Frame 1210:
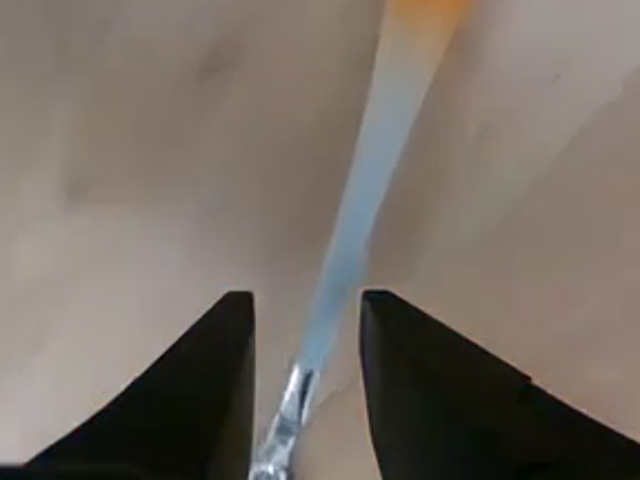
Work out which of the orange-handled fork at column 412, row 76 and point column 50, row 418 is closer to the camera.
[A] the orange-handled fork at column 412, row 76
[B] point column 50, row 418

A

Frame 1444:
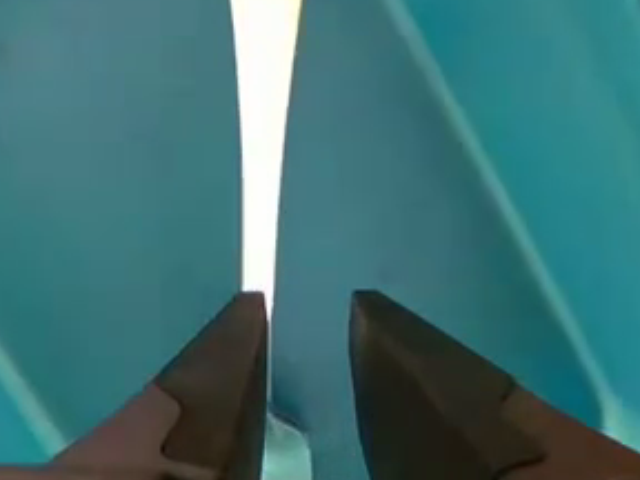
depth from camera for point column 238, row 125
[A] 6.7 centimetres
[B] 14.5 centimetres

B

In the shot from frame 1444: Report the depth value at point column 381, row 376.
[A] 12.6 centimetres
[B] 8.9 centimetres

B

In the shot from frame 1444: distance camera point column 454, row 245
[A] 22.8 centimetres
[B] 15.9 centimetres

B

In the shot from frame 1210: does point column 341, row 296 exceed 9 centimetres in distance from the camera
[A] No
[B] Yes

B

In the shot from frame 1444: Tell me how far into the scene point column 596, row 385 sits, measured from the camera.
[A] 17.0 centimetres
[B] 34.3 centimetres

A

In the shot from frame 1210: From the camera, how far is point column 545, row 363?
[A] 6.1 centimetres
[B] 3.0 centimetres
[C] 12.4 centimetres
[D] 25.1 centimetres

C

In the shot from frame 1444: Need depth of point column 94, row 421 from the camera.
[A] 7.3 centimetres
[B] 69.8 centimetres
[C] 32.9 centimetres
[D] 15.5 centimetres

D

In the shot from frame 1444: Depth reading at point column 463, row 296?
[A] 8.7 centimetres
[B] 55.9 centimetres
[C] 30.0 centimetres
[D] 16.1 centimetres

D

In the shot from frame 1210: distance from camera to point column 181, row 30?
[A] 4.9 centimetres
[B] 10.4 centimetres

B

